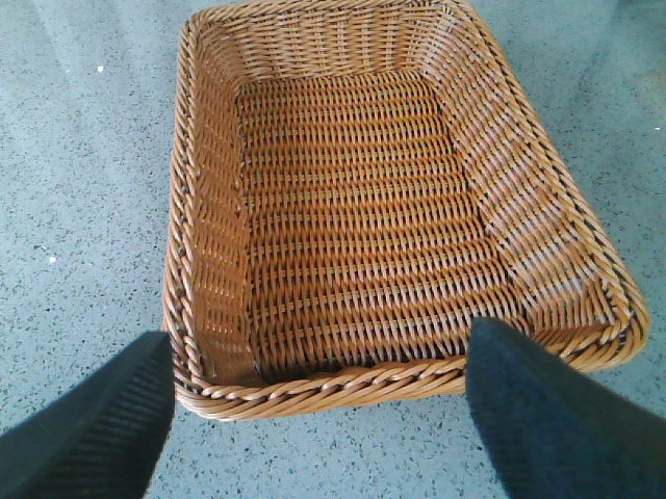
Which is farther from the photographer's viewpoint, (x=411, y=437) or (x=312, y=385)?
(x=411, y=437)

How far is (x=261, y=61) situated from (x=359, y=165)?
5.34 inches

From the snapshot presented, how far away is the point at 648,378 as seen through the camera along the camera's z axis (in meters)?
0.306

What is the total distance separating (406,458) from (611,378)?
0.436ft

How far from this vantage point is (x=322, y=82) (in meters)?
0.445

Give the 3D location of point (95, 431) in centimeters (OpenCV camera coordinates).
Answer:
(-3.6, 3.1, 7.7)

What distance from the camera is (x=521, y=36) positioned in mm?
521

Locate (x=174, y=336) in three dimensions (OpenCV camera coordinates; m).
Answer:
(-0.075, 0.052, 0.241)

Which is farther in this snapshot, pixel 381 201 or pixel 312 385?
pixel 381 201

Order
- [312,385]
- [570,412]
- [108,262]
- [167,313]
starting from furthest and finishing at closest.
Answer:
[108,262]
[167,313]
[312,385]
[570,412]

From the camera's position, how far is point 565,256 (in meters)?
0.298

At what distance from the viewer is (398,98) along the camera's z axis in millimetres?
433

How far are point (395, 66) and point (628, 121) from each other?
207mm

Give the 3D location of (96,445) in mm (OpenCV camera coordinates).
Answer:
(-36, 33, 77)

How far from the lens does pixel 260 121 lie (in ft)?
1.359

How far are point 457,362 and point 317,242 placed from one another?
0.136 m

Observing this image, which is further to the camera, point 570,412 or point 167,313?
point 167,313

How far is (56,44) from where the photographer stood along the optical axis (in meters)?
0.491

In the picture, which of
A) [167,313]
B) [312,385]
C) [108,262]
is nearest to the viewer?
[312,385]

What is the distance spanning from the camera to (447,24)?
1.423 feet

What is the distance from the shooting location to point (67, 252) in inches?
13.71

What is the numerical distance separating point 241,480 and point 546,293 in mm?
200

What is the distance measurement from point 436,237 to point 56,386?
249 mm
